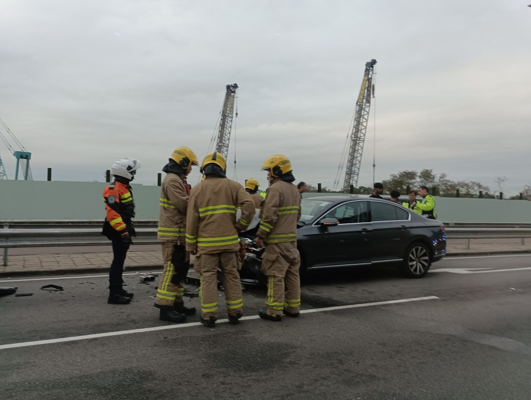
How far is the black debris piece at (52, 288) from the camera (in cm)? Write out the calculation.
Edges: (40, 287), (63, 289)
True size ~ 35.8 cm
Apparent size = sqrt((63 - 40)**2 + (289 - 287)**2) = 23 px
Focal length ~ 430 px
Depth = focal length * true size / apparent size = 430 * 35.8 / 23 = 669.3 cm
